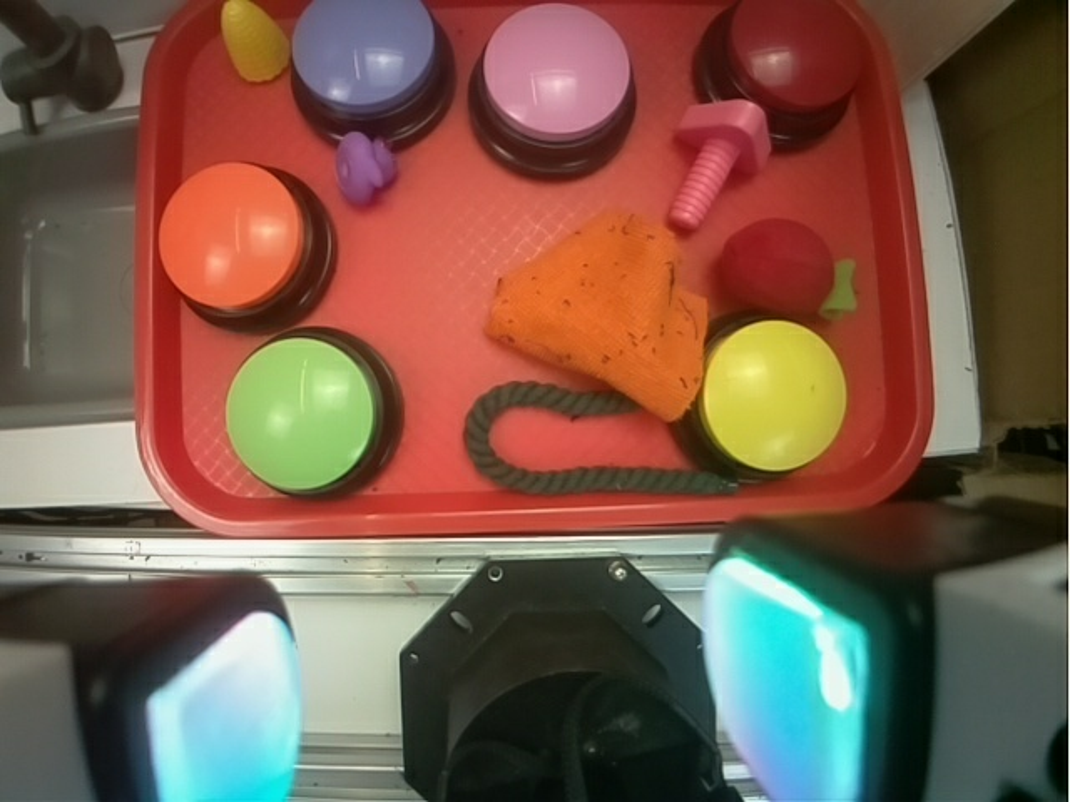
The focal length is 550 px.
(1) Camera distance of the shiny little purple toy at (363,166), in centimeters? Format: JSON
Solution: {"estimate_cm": 27.3}
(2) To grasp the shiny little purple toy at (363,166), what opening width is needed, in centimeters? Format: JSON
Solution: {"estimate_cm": 2.9}
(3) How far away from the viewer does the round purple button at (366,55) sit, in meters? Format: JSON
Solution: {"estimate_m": 0.258}
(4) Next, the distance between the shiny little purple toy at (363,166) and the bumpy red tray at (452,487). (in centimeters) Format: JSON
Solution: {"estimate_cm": 17.0}
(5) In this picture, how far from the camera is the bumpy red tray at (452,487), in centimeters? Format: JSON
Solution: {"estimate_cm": 28.9}
